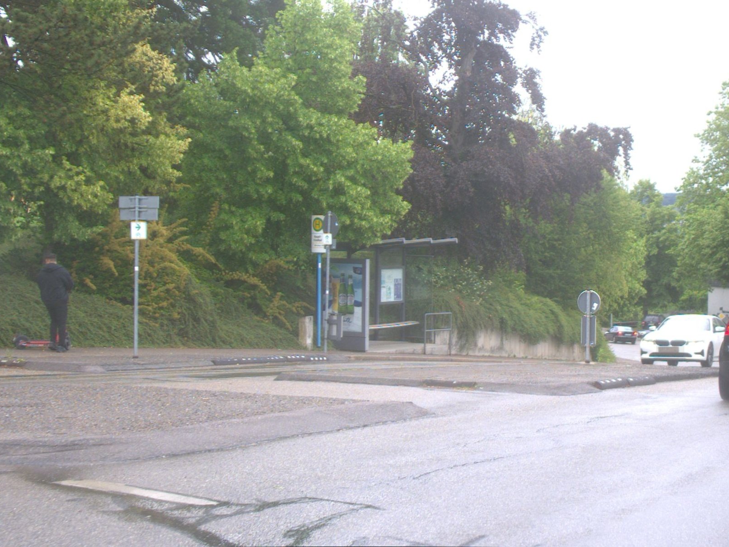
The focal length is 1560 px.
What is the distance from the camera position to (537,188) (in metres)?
48.4

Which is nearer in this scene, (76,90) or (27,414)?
(27,414)

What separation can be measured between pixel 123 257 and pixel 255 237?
4.68m

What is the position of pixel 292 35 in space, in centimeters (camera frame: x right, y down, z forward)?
(-219, -723, 4776)

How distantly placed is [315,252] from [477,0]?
505 inches

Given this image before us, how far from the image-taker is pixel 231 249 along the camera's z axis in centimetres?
3767

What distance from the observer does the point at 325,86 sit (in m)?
38.4

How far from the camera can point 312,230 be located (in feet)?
128

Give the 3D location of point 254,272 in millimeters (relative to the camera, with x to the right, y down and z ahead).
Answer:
(-2633, -17, 37524)

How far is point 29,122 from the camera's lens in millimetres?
30913

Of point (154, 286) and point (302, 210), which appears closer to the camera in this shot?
point (154, 286)

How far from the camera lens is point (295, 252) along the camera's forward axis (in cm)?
3853

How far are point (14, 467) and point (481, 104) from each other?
37222mm

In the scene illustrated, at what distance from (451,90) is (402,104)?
2596 millimetres

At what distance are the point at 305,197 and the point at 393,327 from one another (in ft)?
20.4

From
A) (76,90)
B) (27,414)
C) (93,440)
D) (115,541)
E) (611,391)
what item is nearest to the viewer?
(115,541)

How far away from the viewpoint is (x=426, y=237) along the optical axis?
46.4 metres

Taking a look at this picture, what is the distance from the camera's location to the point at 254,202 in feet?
126

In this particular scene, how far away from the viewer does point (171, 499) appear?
31.5 ft

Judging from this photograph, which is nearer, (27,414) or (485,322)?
(27,414)

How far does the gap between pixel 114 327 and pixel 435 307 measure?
14.3m

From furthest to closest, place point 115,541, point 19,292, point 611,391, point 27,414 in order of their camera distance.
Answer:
point 19,292 > point 611,391 > point 27,414 > point 115,541

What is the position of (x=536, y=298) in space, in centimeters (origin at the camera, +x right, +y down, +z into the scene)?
(561, 81, 5094)
